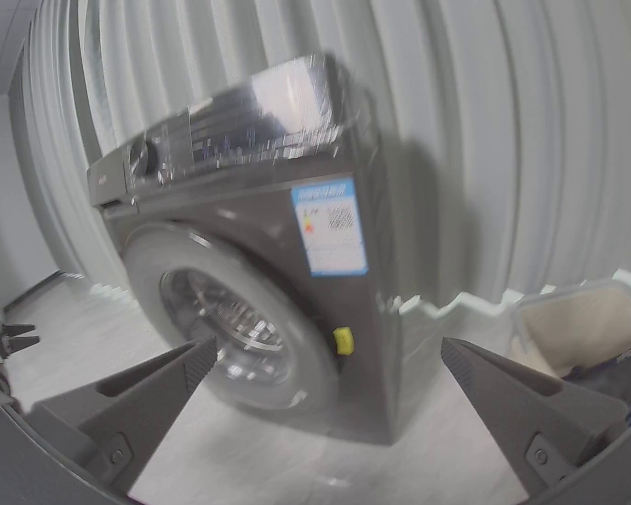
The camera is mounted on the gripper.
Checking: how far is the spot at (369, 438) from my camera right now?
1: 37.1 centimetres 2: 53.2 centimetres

2

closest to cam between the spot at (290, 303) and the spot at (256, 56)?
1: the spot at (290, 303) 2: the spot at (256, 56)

1

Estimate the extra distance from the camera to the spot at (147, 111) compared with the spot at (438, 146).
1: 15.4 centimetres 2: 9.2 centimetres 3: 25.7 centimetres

3

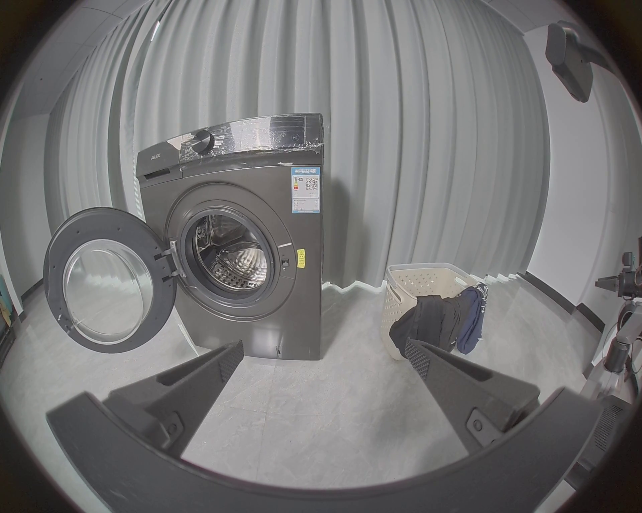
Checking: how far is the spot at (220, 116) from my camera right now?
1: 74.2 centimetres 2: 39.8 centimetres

1

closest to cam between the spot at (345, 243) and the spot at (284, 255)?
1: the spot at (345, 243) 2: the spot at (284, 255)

2

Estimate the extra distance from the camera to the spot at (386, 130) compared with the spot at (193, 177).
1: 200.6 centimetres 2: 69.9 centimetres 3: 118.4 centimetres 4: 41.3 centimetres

4

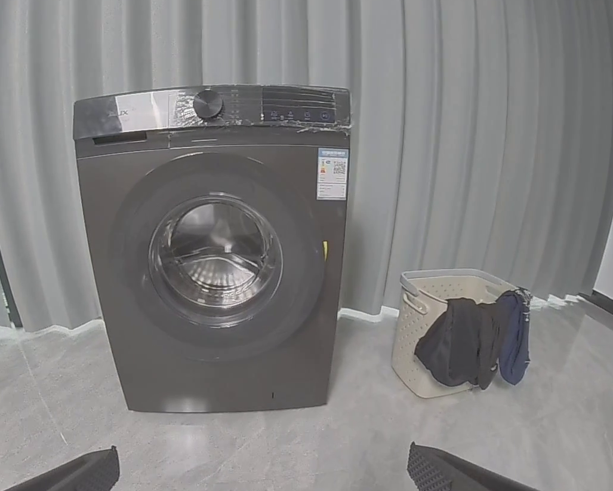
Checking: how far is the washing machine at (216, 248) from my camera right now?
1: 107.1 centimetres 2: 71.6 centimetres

2

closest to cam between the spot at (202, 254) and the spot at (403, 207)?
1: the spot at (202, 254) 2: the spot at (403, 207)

1

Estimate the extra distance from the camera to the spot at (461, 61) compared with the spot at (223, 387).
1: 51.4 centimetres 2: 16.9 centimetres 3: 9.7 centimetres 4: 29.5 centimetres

1

